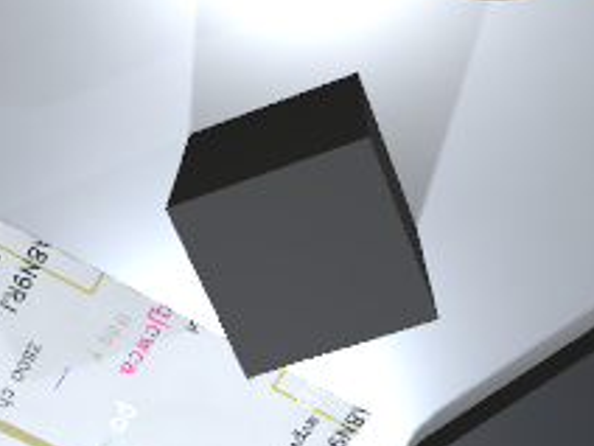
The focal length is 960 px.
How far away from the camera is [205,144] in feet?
0.841

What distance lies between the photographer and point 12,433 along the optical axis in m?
0.317

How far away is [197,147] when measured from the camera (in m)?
0.257

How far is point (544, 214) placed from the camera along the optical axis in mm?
281

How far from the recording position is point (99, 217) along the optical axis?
0.282 meters

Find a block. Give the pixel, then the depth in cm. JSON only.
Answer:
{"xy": [301, 228], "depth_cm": 22.7}

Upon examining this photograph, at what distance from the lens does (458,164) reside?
0.899 feet

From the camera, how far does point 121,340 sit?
0.301 m
